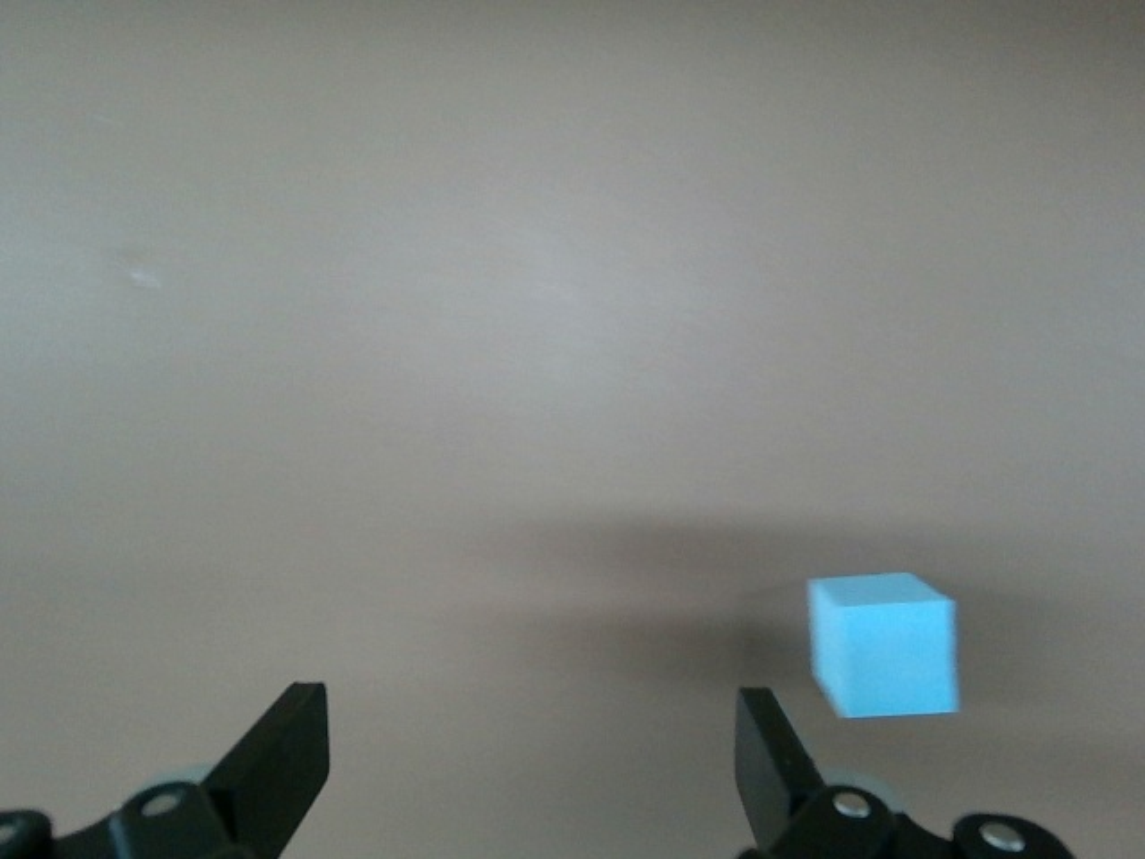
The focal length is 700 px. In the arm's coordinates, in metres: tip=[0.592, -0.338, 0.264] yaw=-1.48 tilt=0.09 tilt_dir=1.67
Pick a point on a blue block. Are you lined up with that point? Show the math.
Blue block: pixel (884, 643)
Spot straight below the gripper: (602, 497)
Offset right in the image: about 0.152 m
Offset up in the image: about -0.069 m
Image right, in the arm's axes = (cos(yaw), sin(yaw)) = (cos(-1.48), sin(-1.48)) = (0.091, -0.996)
Image up, in the arm's axes = (-sin(yaw), cos(yaw)) = (0.996, 0.091)
Move = offset right * image right + offset up * image up = 0.152 * (0.091, -0.996) + (-0.069) * (0.996, 0.091) = (-0.055, -0.158) m
New position = tip + move = (0.592, -0.338) + (-0.055, -0.158) = (0.537, -0.496) m
Length of the move = sqrt((-0.055)^2 + (-0.158)^2) = 0.167 m
Lined up (within 0.02 m)? 0.167 >= 0.02, so no
